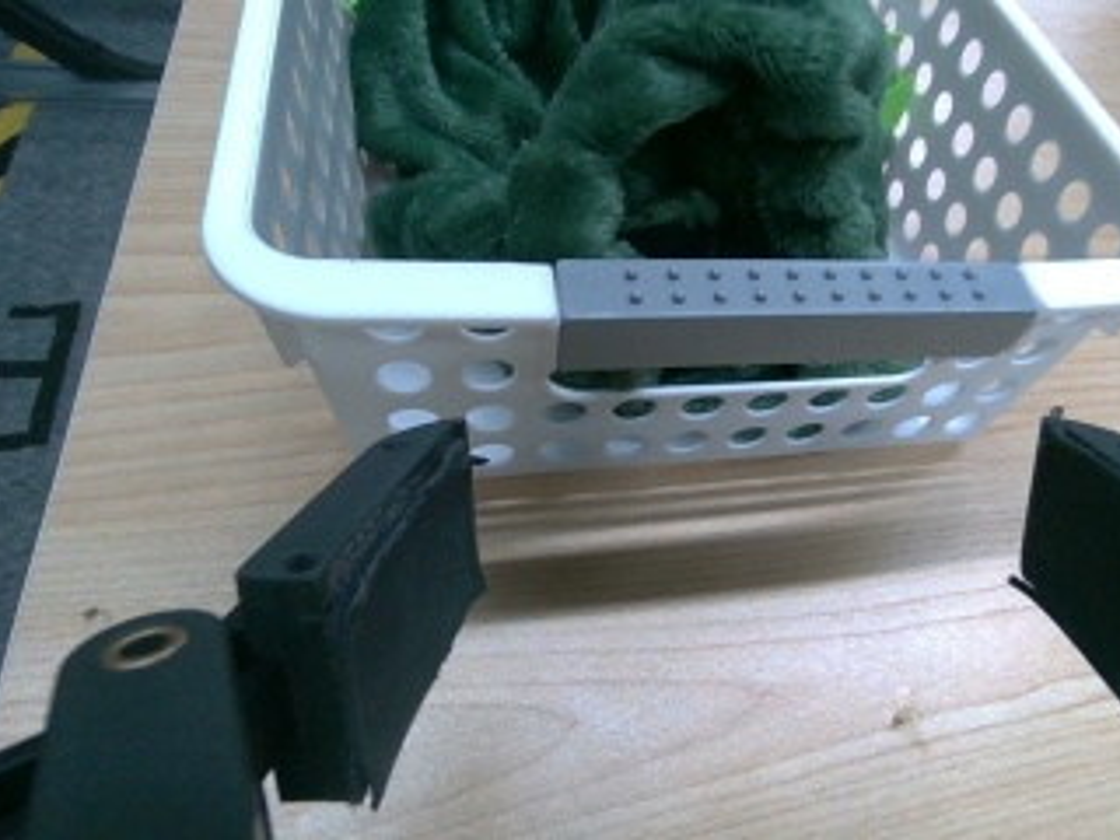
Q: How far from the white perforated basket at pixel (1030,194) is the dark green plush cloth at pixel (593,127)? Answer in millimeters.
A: 111
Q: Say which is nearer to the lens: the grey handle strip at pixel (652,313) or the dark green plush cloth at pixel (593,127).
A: grey handle strip
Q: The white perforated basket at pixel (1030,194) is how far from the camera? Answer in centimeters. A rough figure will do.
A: 18
